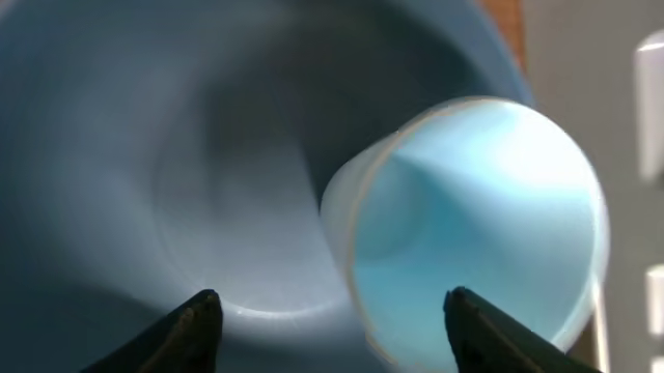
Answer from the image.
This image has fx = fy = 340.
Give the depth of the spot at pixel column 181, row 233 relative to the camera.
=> 15.0 centimetres
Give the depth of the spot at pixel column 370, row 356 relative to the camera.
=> 16.3 centimetres
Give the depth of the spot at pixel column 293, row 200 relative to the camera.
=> 16.2 centimetres
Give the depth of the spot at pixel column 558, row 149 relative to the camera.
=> 9.5 centimetres
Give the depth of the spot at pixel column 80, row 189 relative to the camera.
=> 12.7 centimetres
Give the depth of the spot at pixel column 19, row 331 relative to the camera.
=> 10.2 centimetres
